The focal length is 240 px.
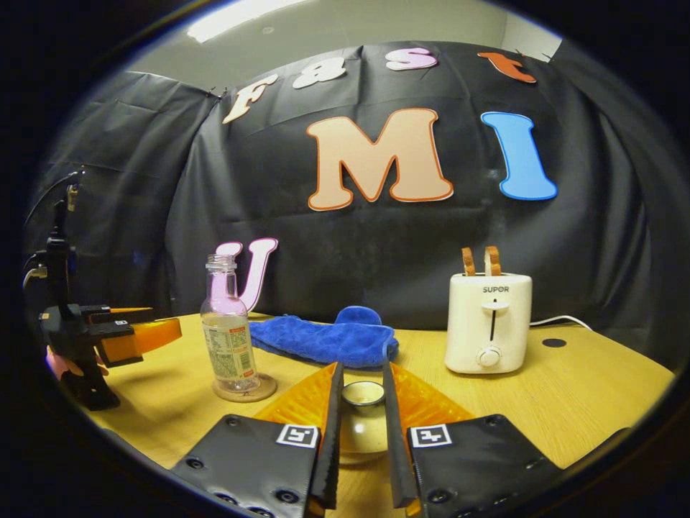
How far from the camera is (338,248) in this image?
0.630m

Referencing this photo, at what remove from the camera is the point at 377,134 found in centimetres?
56.1

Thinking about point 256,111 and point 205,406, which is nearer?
point 205,406

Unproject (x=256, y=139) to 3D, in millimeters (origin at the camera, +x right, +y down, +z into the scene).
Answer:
(-353, -517, 734)

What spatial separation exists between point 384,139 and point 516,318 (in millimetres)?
575

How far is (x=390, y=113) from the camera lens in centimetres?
54.7

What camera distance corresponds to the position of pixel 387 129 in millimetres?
550

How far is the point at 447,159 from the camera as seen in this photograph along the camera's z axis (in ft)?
1.632

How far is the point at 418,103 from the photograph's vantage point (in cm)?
51.6

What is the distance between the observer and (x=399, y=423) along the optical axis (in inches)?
2.68

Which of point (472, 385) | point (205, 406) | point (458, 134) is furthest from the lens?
point (458, 134)

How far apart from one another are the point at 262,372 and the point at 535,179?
0.757 m

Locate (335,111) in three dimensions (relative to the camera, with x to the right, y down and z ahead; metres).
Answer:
(-0.046, -0.542, 0.609)

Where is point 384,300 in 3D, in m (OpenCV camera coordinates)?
(0.104, 0.126, 0.601)

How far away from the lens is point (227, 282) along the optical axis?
264 millimetres

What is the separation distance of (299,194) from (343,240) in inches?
8.50

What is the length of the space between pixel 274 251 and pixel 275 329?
0.324 m

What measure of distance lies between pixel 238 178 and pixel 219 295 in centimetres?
68.8

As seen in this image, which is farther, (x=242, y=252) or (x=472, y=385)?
(x=242, y=252)

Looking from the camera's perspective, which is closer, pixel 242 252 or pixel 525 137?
pixel 525 137

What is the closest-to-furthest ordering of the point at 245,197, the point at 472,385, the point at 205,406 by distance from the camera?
the point at 205,406, the point at 472,385, the point at 245,197

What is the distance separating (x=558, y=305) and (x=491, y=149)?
1.601ft

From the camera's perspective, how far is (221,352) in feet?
0.770
